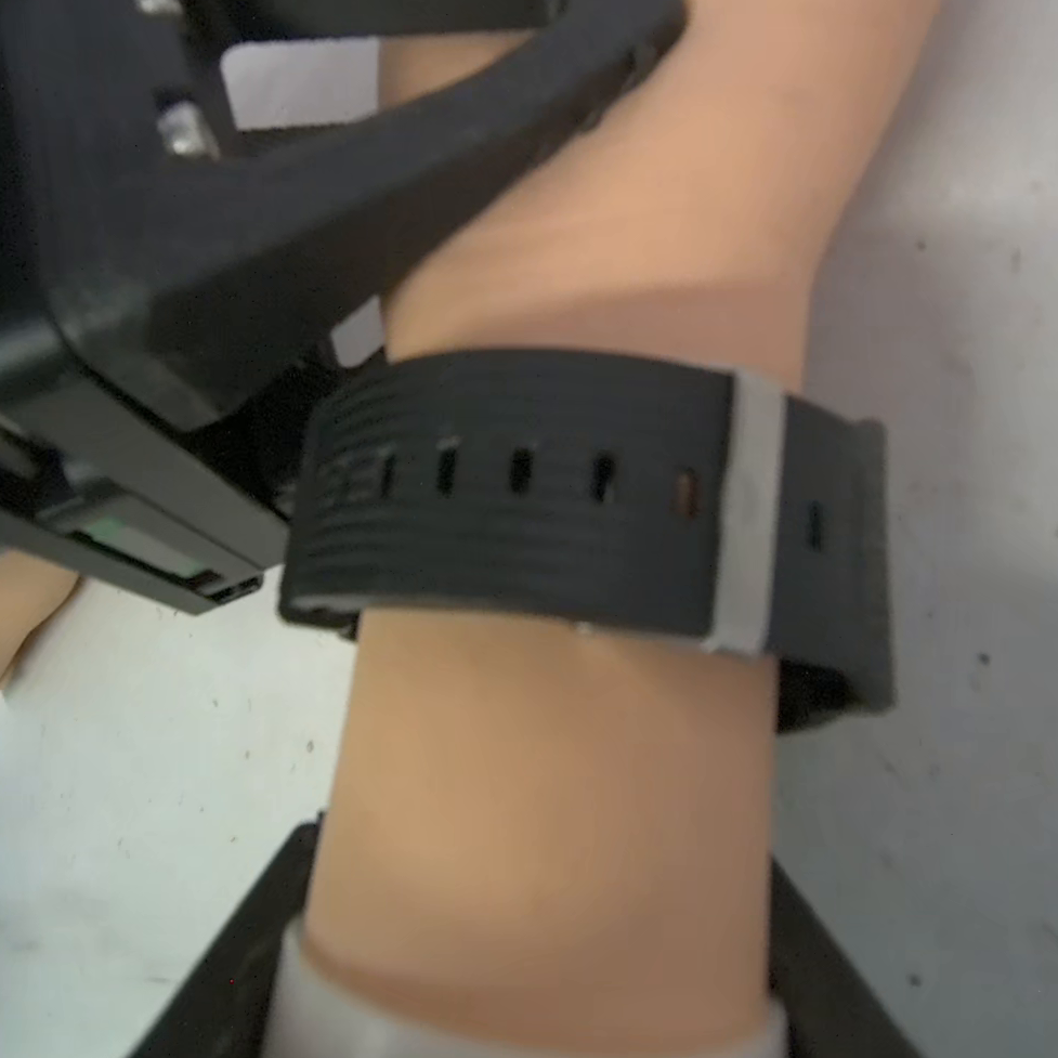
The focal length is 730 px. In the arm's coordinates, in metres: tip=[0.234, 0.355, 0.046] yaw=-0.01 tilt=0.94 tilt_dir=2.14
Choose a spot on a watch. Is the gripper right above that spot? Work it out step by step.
Watch: pixel (587, 494)
Going straight down, the gripper lands at: (628, 821)
Offset right in the picture: about 0.031 m, after correcting for the viewing angle (in raw pixels, the point is left of the landing spot)
Offset up in the picture: about 0.036 m
Picture right, in the arm's axes = (cos(yaw), sin(yaw)) = (cos(-0.01), sin(-0.01)) = (1.000, -0.010)
Picture up, in the arm's axes = (-sin(yaw), cos(yaw)) = (0.010, 1.000)
Move = offset right * picture right + offset up * picture up = 0.031 * (1.000, -0.010) + 0.036 * (0.010, 1.000) = (0.031, 0.036) m
Goal = tip + move = (0.234, 0.355) + (0.031, 0.036) = (0.265, 0.391) m
Distance to move = sqrt(0.031^2 + 0.036^2) = 0.048 m
Lined up (within 0.02 m)? 0.048 >= 0.02, so no
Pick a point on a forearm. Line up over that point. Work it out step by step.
Forearm: pixel (552, 763)
Going straight down, the gripper lands at: (628, 821)
Offset right in the picture: about 0.025 m, after correcting for the viewing angle (in raw pixels, the point is left of the landing spot)
Offset up in the picture: about 0.015 m
Picture right, in the arm's axes = (cos(yaw), sin(yaw)) = (cos(-0.01), sin(-0.01)) = (1.000, -0.010)
Picture up, in the arm's axes = (-sin(yaw), cos(yaw)) = (0.010, 1.000)
Move = offset right * picture right + offset up * picture up = 0.025 * (1.000, -0.010) + 0.015 * (0.010, 1.000) = (0.025, 0.015) m
Goal = tip + move = (0.234, 0.355) + (0.025, 0.015) = (0.259, 0.370) m
Distance to move = sqrt(0.025^2 + 0.015^2) = 0.029 m
Already lined up (within 0.02 m)? 0.029 >= 0.02, so no
